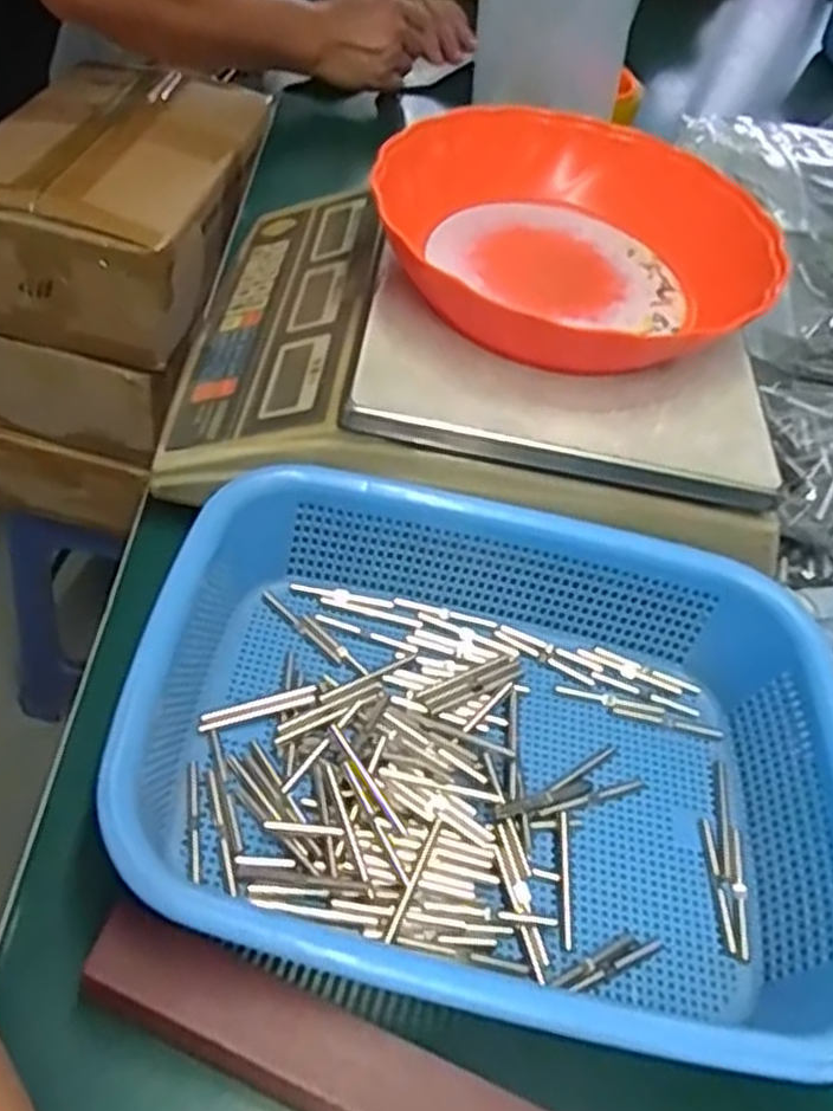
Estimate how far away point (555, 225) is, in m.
0.443
